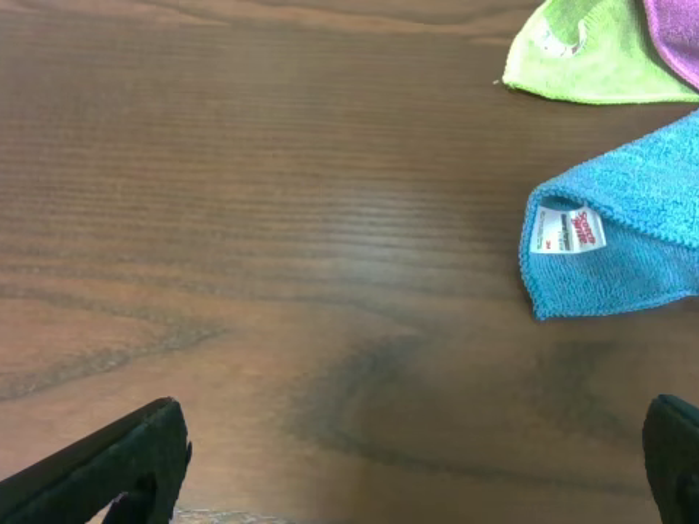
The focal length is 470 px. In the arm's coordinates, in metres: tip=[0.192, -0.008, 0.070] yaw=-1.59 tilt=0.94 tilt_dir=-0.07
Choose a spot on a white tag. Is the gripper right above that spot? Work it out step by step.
White tag: at (565, 230)
Where the gripper would land: (390, 472)
Offset right in the picture ≈ 0.072 m
Offset up in the picture ≈ 0.093 m
Picture right, in the arm's axes = (cos(yaw), sin(yaw)) = (cos(-1.59), sin(-1.59)) = (-0.019, -1.000)
Picture up, in the arm's axes = (-sin(yaw), cos(yaw)) = (1.000, -0.019)
Move = offset right · picture right + offset up · picture up = 0.072 · (-0.019, -1.000) + 0.093 · (1.000, -0.019) = (0.092, -0.074) m
Goal = tip + move = (0.192, -0.008) + (0.092, -0.074) = (0.284, -0.082) m
Distance to move = √(0.092² + (-0.074)²) = 0.118 m
Lined up (within 0.02 m)? 0.118 ≥ 0.02, so no
